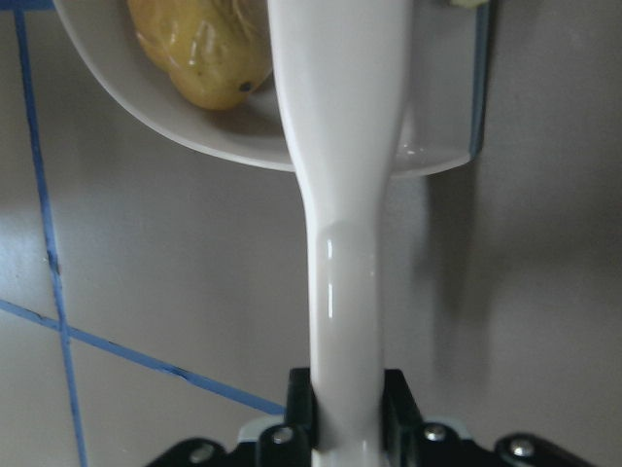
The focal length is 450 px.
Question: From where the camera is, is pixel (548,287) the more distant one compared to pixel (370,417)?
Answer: yes

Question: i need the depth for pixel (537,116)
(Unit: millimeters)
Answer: about 178 mm

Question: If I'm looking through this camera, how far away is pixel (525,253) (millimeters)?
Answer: about 195 mm

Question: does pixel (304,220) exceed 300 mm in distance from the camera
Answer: no

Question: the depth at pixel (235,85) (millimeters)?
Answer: about 191 mm

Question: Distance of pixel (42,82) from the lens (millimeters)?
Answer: about 296 mm

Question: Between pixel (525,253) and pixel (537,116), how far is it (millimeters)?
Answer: about 58 mm

